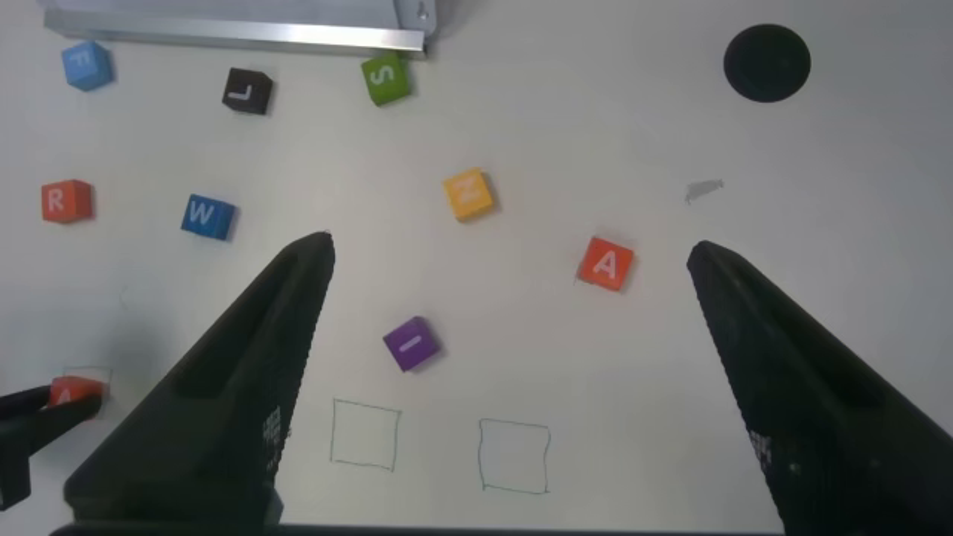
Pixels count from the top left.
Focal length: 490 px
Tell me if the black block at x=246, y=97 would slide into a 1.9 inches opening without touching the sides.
Yes.
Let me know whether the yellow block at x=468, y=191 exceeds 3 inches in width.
No.
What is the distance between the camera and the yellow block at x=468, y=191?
Approx. 13.7 inches.
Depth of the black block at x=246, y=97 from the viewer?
Approx. 14.7 inches.
